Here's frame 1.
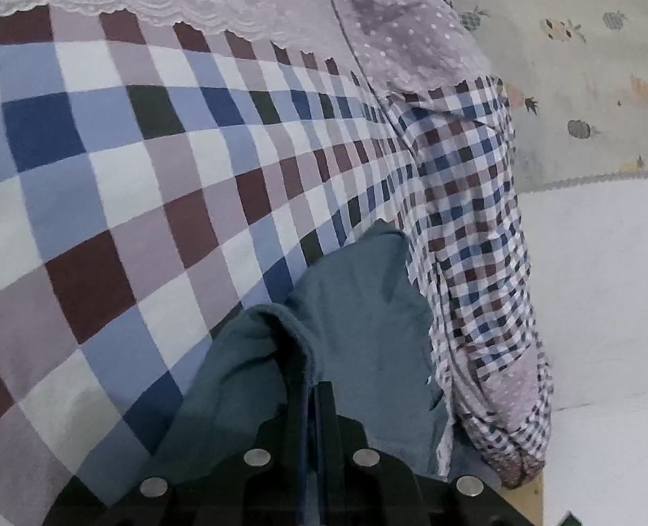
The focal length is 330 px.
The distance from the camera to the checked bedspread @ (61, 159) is 71 mm.
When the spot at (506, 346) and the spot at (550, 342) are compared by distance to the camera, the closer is the spot at (506, 346).
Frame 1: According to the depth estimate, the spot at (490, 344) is 683 mm from the camera.
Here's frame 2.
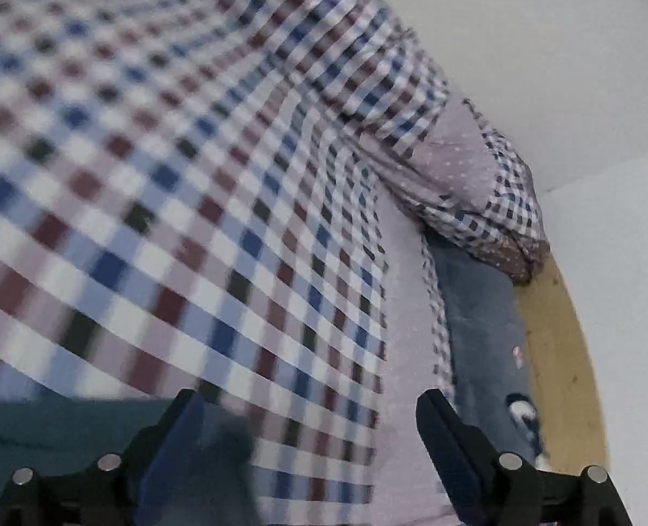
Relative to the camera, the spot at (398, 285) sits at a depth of 601 mm.
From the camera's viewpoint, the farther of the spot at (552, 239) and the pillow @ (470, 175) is the spot at (552, 239).
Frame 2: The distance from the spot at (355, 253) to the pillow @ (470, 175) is 412 mm.
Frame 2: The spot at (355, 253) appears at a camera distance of 496 mm.
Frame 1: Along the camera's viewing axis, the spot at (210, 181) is 131 mm out.
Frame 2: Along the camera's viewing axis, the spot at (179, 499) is 154 mm out.
